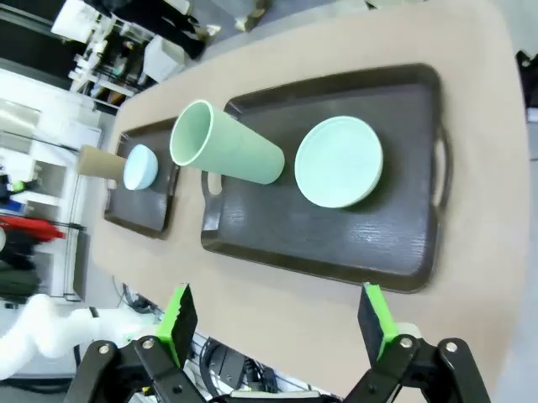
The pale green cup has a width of 2.9 inches.
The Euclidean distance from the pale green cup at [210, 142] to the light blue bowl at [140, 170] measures 16.0 inches.
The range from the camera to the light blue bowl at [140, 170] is 26.8 inches.
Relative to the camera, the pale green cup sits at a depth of 13.7 inches.
